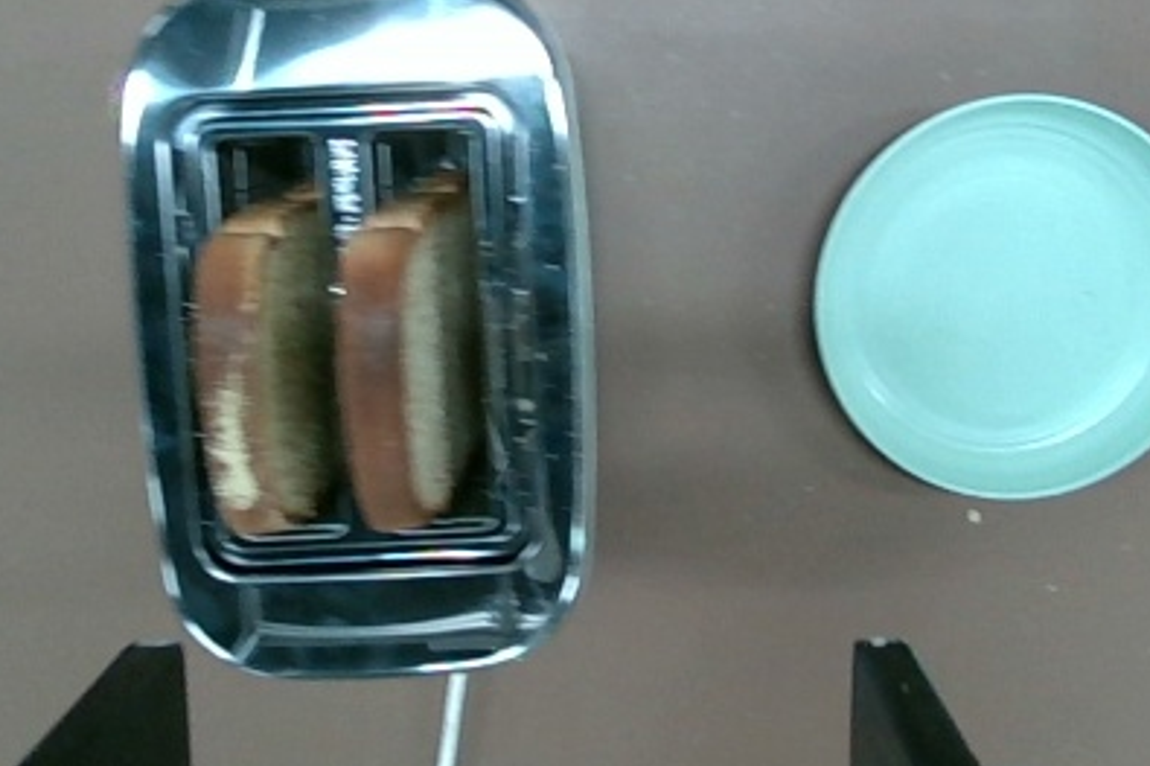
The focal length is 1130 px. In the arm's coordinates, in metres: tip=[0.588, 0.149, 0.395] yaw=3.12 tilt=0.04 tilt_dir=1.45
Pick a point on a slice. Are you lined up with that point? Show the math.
Slice: at (266, 269)
Spot straight below the gripper: (567, 336)
Gap right in the image ≈ -0.094 m
Gap up in the image ≈ 0.029 m
Image right, in the arm's axes = (cos(yaw), sin(yaw)) = (cos(3.12), sin(3.12)) = (-1.000, 0.022)
Image up, in the arm's axes = (-sin(yaw), cos(yaw)) = (-0.022, -1.000)
Move = gap right × image right + gap up × image up = -0.094 × (-1.000, 0.022) + 0.029 × (-0.022, -1.000) = (0.093, -0.031) m
Goal = tip + move = (0.588, 0.149) + (0.093, -0.031) = (0.681, 0.118) m
Length of the move = √(0.093² + (-0.031)²) = 0.098 m
Lined up (within 0.02 m)? 0.098 ≥ 0.02, so no
